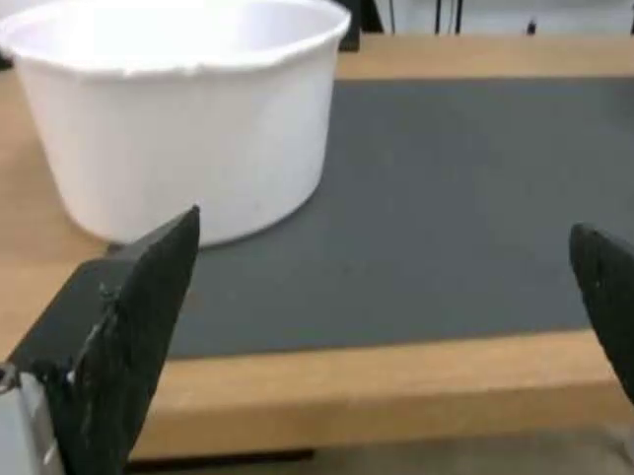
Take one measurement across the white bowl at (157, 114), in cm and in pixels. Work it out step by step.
Actual size ≈ 18.3 cm
Opposite edges: (33, 112), (329, 118)
Size in pixels = sqrt((329 - 33)^2 + (118 - 112)^2) = 296 px
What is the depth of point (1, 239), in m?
0.313
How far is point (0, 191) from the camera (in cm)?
36.2
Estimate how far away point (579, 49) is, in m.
0.752
